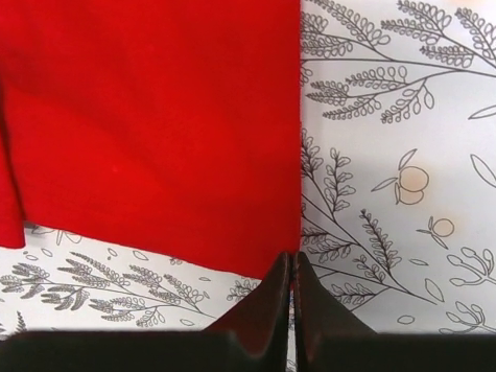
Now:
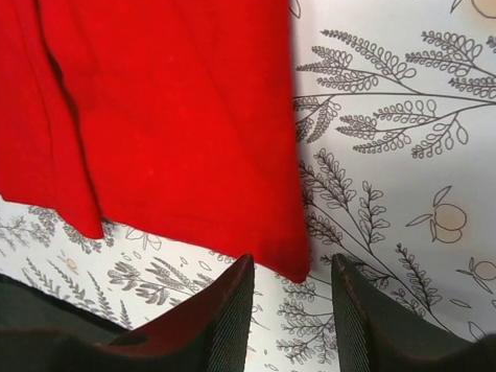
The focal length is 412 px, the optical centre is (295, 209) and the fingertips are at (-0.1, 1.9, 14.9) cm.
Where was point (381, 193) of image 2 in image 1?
[349, 160]
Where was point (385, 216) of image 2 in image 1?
[351, 183]
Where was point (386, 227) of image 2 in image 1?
[352, 193]
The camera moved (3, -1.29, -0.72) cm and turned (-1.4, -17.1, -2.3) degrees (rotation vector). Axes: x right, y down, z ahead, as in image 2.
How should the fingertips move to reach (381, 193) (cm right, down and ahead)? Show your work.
Same point in image 1: (349, 160)
Lens distortion: small
Without the rotation = (349, 160) rotated by (1.4, 17.1, 2.3) degrees = (486, 150)
Shift in x = 486 - 381 = 105 px
Pixels from centre = 486 - 295 = 191 px
Depth = (focal length * move right - pixels from centre * move ahead) / shift = (412 * 3 - 191 * (-0.72)) / 105 = (1236 - (-137.52)) / 105 = 1373.52 / 105 = 13.1 cm
Right of the camera = (x - centre x) * depth / focal length = (381 - 295) * 13.1 / 412 = 2.7 cm
Down from the camera = (y - centre y) * depth / focal length = (193 - 209) * 13.1 / 412 = -0.5 cm
Offset = (right, down, depth) - fingertips = (2.7, -0.5, 13.1) - (-0.1, 1.9, 14.9) = (2.8, -2.4, -1.8) cm
If I closed now, would that point be between the fingertips? no
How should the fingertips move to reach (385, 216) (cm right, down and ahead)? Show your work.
Same point in image 1: (351, 183)
Lens distortion: small
Without the rotation = (351, 183) rotated by (1.4, 17.1, 2.3) degrees = (487, 175)
Shift in x = 487 - 385 = 102 px
Pixels from centre = 487 - 295 = 192 px
Depth = (focal length * move right - pixels from centre * move ahead) / shift = (412 * 3 - 192 * (-0.72)) / 102 = (1236 - (-138.24)) / 102 = 1374.24 / 102 = 13.5 cm
Right of the camera = (x - centre x) * depth / focal length = (385 - 295) * 13.5 / 412 = 2.9 cm
Down from the camera = (y - centre y) * depth / focal length = (216 - 209) * 13.5 / 412 = 0.2 cm
Offset = (right, down, depth) - fingertips = (2.9, 0.2, 13.5) - (-0.1, 1.9, 14.9) = (3.0, -1.7, -1.4) cm
If I closed now, would that point be between the fingertips? no
